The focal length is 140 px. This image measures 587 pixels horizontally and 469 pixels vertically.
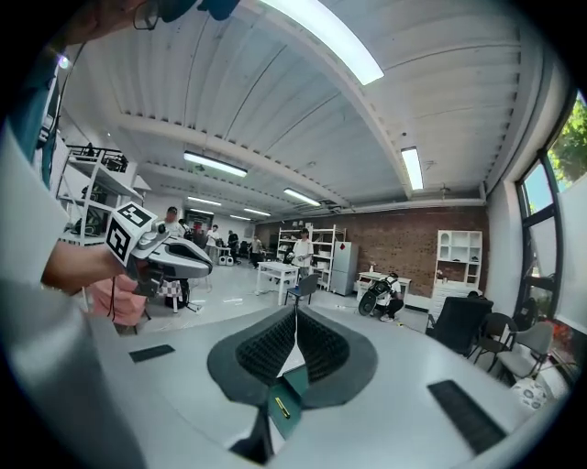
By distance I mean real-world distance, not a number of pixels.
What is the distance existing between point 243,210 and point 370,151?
8.348 m

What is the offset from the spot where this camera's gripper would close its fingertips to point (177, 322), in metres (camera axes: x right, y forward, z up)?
(-2.528, 2.099, -1.851)

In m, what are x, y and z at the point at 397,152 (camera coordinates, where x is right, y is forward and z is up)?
(2.577, 2.626, 2.072)

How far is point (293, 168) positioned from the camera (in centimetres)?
440.0

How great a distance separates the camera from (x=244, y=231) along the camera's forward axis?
1057.2cm

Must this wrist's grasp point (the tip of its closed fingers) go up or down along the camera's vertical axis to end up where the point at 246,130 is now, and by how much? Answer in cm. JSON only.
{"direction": "up", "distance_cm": 261.9}

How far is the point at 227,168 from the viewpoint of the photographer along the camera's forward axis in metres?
3.657

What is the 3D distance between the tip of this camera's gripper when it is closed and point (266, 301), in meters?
4.793

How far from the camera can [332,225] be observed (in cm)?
754.8

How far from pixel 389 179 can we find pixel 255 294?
627.9 cm

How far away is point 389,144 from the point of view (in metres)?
2.204

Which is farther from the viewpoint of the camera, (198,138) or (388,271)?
(388,271)

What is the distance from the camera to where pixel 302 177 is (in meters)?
4.855

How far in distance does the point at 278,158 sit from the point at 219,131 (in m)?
1.855

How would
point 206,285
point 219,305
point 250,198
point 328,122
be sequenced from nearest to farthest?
point 328,122
point 219,305
point 206,285
point 250,198

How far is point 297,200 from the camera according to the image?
7486 mm

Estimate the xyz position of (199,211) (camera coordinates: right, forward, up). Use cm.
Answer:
(-693.6, 905.4, 187.0)

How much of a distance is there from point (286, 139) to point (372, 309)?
16.450 feet

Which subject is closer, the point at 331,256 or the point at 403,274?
the point at 403,274

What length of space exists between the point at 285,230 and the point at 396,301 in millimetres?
7492

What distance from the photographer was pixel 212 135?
112.94 inches

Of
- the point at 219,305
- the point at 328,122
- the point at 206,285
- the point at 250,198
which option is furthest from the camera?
the point at 250,198

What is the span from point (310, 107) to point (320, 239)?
6.277m

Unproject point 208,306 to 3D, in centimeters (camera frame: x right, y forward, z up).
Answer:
(-237.6, 330.5, -197.9)

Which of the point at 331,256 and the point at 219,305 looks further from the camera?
the point at 331,256

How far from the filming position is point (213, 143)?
9.707 ft

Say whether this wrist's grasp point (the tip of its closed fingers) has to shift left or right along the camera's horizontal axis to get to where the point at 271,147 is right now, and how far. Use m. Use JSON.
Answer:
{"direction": "left", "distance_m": 0.579}
